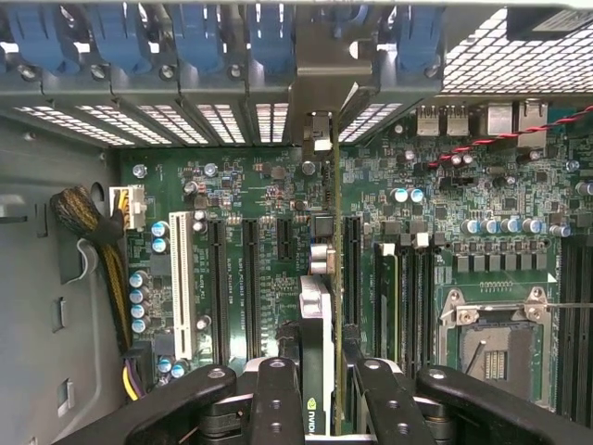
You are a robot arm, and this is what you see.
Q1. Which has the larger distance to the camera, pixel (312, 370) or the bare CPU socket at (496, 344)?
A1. the bare CPU socket at (496, 344)

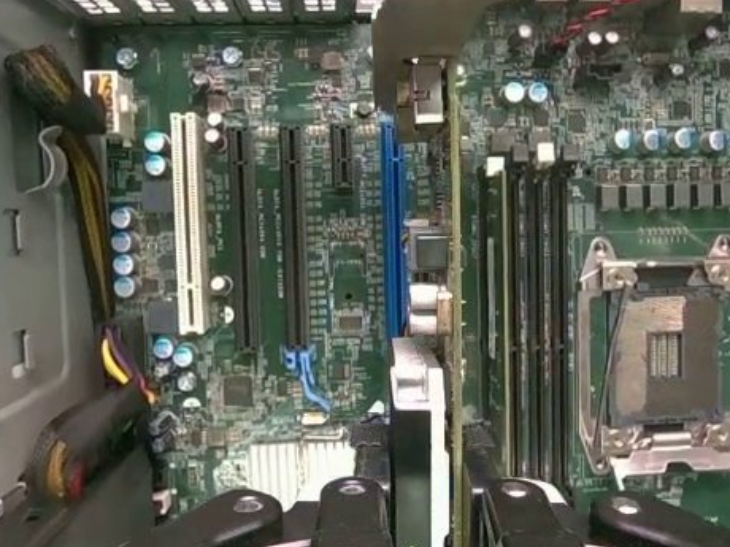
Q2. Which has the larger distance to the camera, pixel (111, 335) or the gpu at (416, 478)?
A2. pixel (111, 335)

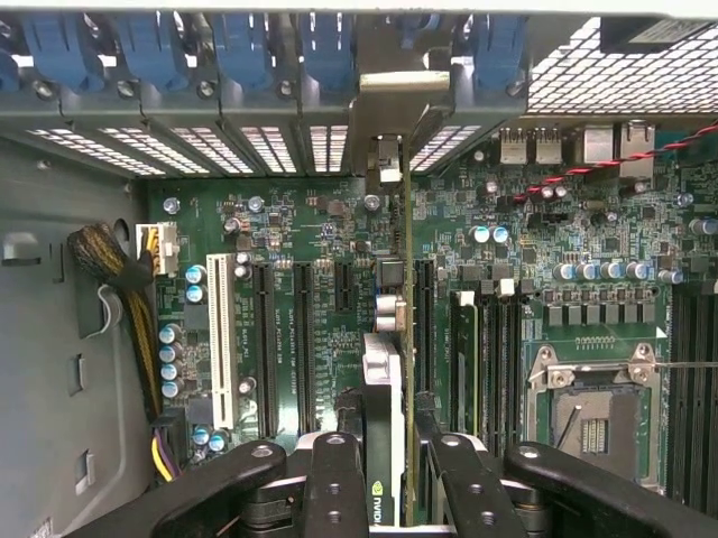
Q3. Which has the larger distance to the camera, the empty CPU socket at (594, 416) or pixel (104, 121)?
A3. the empty CPU socket at (594, 416)

